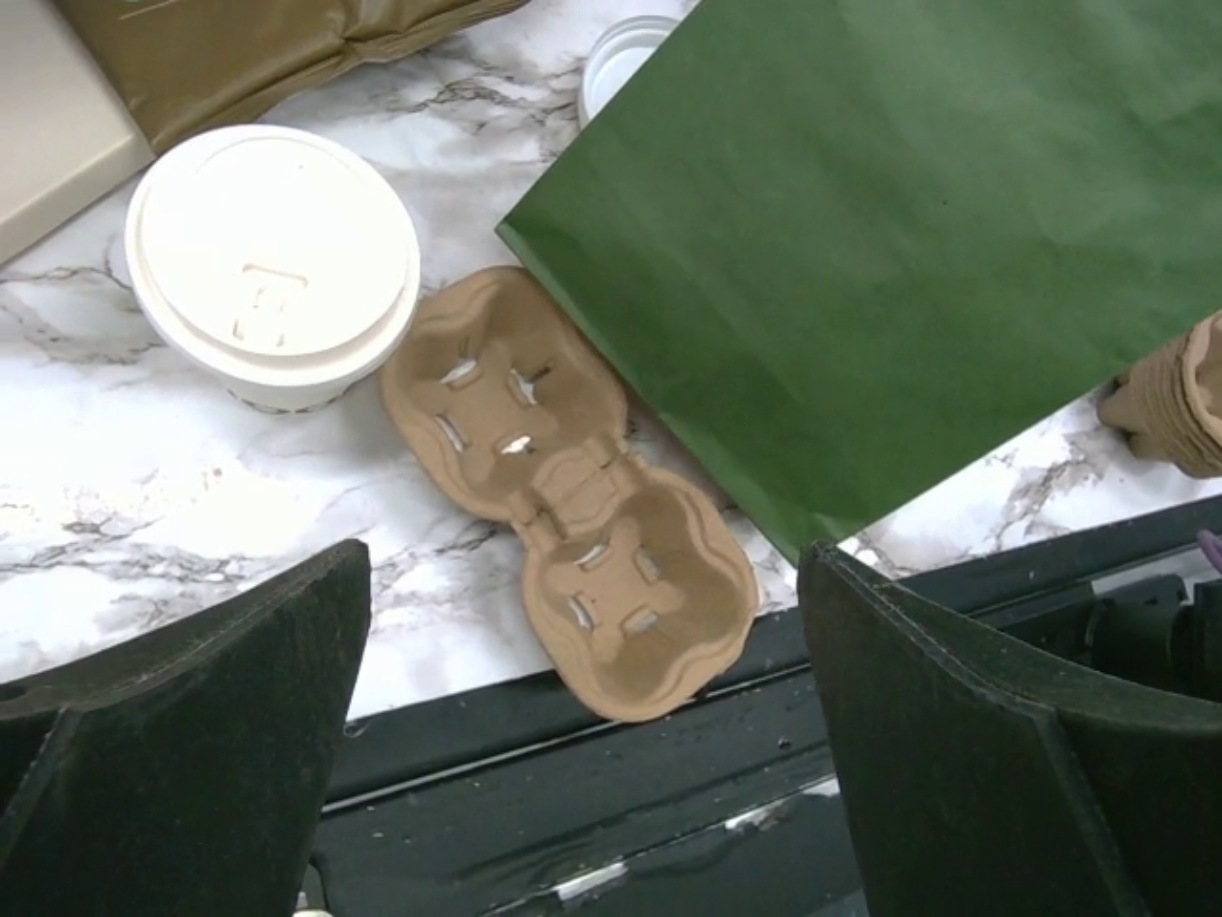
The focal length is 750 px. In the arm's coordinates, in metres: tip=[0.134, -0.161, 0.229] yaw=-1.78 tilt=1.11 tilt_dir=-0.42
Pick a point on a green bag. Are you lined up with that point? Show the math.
Green bag: at (860, 234)
Going straight down, the gripper lands at: (417, 591)
Gap right in the image ≈ 0.135 m
Gap up in the image ≈ 0.132 m
Image right, in the arm's axes = (cos(yaw), sin(yaw)) = (cos(-1.78), sin(-1.78)) = (-0.208, -0.978)
Image up, in the arm's axes = (-sin(yaw), cos(yaw)) = (0.978, -0.208)
Move = gap right · image right + gap up · image up = 0.135 · (-0.208, -0.978) + 0.132 · (0.978, -0.208) = (0.101, -0.159) m
New position = tip + move = (0.134, -0.161) + (0.101, -0.159) = (0.235, -0.320) m
Distance to move = √(0.101² + (-0.159)²) = 0.188 m
Lined up (within 0.02 m)? 0.188 ≥ 0.02, so no
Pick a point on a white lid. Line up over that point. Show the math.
White lid: at (273, 239)
Going straight down, the gripper lands at: (417, 591)
Gap right in the image ≈ -0.068 m
Gap up in the image ≈ 0.107 m
Image right, in the arm's axes = (cos(yaw), sin(yaw)) = (cos(-1.78), sin(-1.78)) = (-0.208, -0.978)
Image up, in the arm's axes = (-sin(yaw), cos(yaw)) = (0.978, -0.208)
Move = gap right · image right + gap up · image up = -0.068 · (-0.208, -0.978) + 0.107 · (0.978, -0.208) = (0.119, 0.044) m
New position = tip + move = (0.134, -0.161) + (0.119, 0.044) = (0.253, -0.117) m
Distance to move = √(0.119² + 0.044²) = 0.127 m
Already lined up (within 0.02 m)? 0.127 ≥ 0.02, so no
